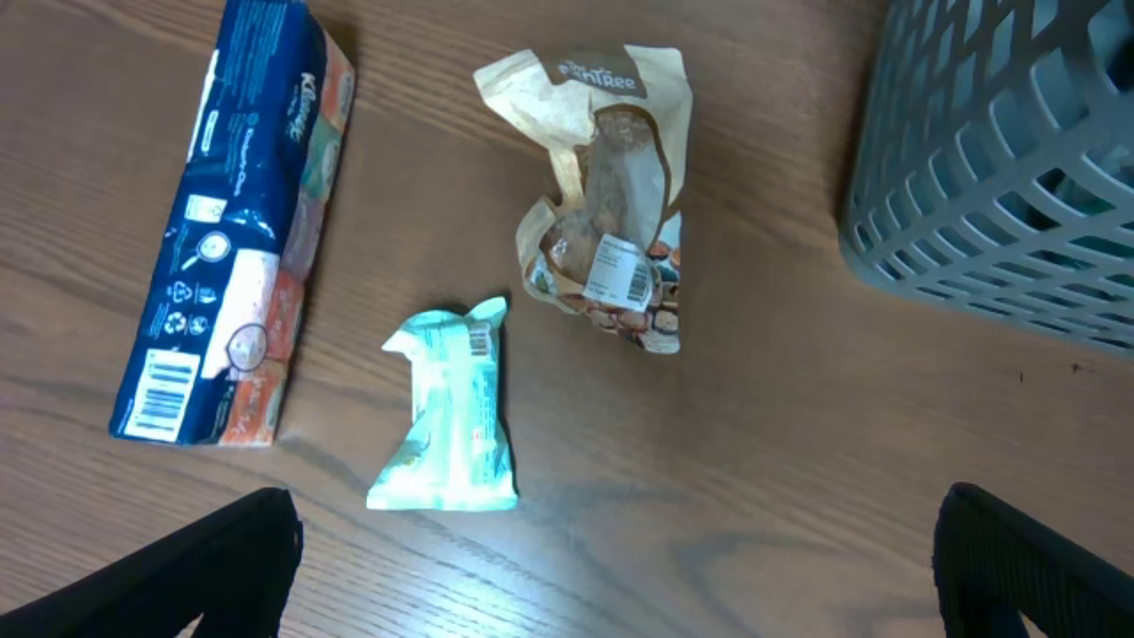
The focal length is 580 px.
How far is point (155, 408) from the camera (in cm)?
29.6
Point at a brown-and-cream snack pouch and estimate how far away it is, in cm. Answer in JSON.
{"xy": [599, 105], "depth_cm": 35.5}
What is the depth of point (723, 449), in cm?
36.9
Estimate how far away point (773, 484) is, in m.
0.365
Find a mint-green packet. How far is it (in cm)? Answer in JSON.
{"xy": [447, 472], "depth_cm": 33.1}
